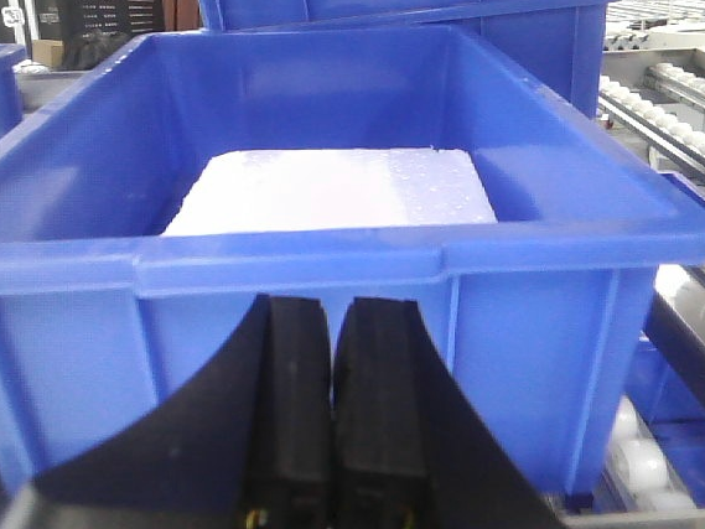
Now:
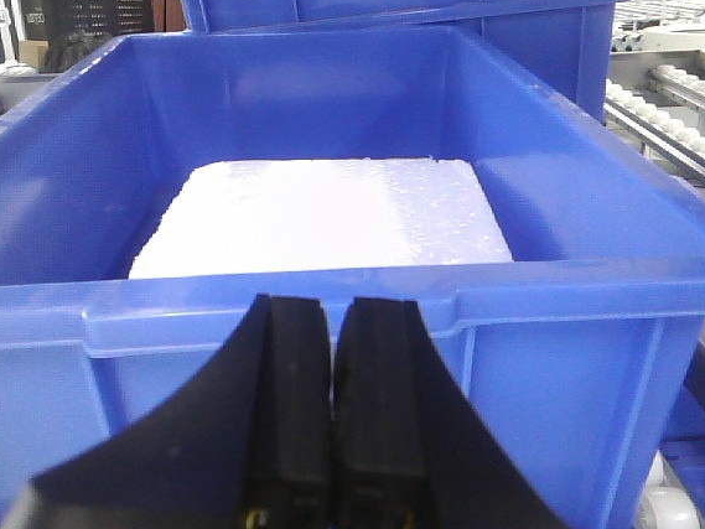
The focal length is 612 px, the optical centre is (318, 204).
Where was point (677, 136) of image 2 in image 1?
[670, 131]
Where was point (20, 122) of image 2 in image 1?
[59, 111]
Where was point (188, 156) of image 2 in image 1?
[206, 146]
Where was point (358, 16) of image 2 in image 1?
[364, 15]
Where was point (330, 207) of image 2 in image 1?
[337, 191]
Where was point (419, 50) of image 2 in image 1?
[422, 47]
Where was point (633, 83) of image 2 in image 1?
[633, 81]
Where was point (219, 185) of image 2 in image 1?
[236, 171]
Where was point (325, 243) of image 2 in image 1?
[333, 222]
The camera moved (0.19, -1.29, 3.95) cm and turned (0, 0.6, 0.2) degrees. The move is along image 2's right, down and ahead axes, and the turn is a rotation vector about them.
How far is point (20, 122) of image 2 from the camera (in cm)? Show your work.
Match in image 1: (59, 111)
Lens distortion: small
With the camera's turn undone = (59, 111) rotated by (0, -0.6, -0.2) degrees = (51, 112)
Disparity in x = 51 − 20 = 31 px
Pixels from centre = 51 − 318 = -267 px
Depth = (focal length × move right − pixels from centre × move ahead) ÷ disparity = (612 × 0.19 − (-267) × 3.95) ÷ 31 = (116.28 − (-1054.65)) ÷ 31 = 1170.93 ÷ 31 = 37.8 cm
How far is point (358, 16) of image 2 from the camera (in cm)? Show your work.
Match in image 1: (364, 15)
Lens distortion: small
With the camera's turn undone = (364, 15) rotated by (0, -0.6, -0.2) degrees = (357, 15)
Disparity in x = 357 − 358 = -1 px, too small to triangulate
Depth by eye ≈ 62.8 cm
